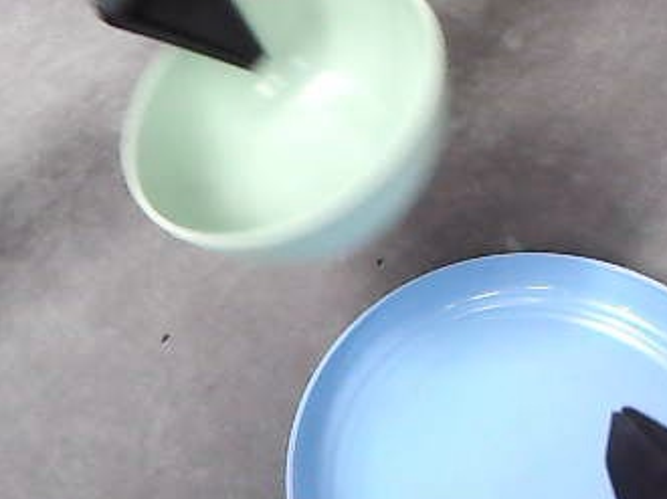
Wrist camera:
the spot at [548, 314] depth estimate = 43 centimeters
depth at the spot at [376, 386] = 43 centimeters
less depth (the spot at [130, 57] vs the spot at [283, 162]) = The spot at [283, 162]
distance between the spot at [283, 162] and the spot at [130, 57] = 26 centimeters
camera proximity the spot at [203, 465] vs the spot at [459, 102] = The spot at [203, 465]
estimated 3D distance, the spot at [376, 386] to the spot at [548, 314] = 9 centimeters
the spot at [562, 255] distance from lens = 43 centimeters
